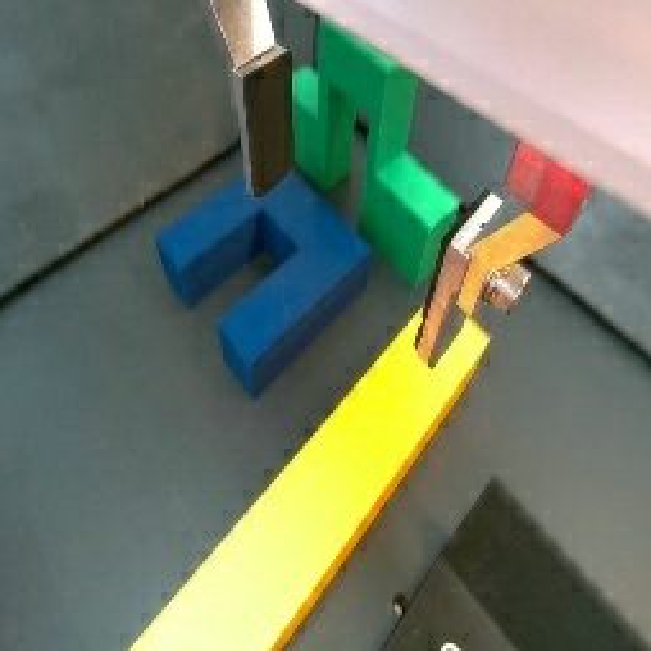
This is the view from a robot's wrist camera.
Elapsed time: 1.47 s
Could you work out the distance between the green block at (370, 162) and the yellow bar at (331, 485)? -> About 16.5 centimetres.
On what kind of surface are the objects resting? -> A plain dark grey surface
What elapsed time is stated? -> 1.47 s
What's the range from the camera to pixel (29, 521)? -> About 20.2 centimetres.
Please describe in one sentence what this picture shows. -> A gripper's fingers are positioned above a blue U-shaped block, a green angular block and a long yellow bar inside a grey enclosure.
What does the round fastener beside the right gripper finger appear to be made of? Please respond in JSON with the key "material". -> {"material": "metal"}
